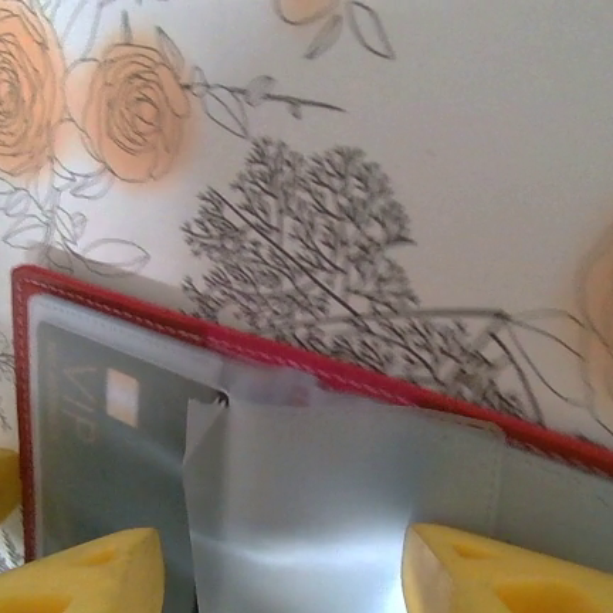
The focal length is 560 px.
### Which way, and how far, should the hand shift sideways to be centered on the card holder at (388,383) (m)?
0.018 to the right

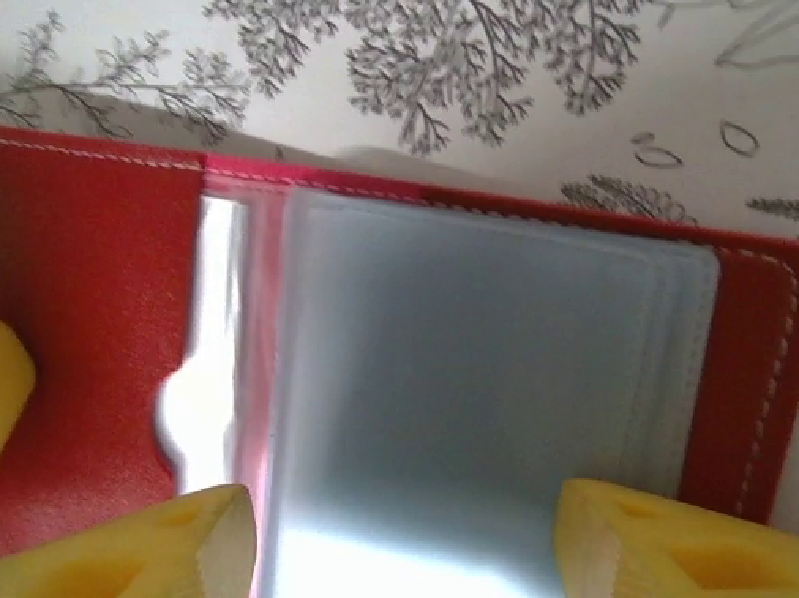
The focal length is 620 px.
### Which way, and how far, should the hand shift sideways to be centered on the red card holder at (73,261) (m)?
0.067 to the left

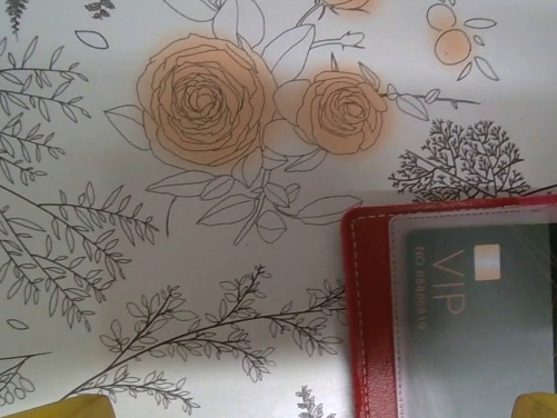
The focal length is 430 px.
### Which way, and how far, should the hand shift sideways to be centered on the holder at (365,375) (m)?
0.012 to the right

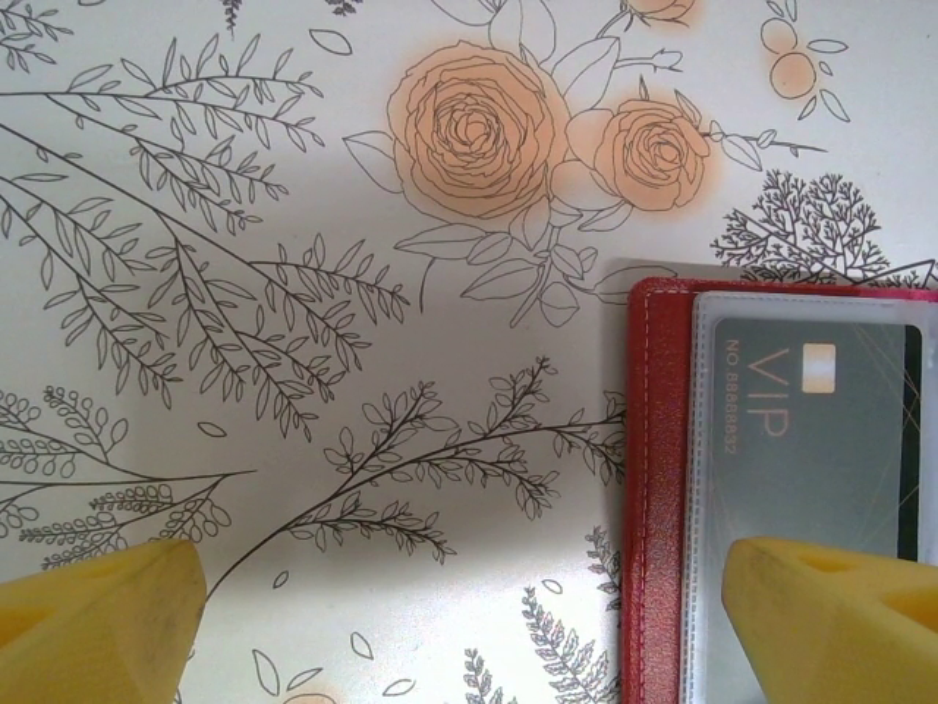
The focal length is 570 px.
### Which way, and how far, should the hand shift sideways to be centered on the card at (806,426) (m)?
0.072 to the right

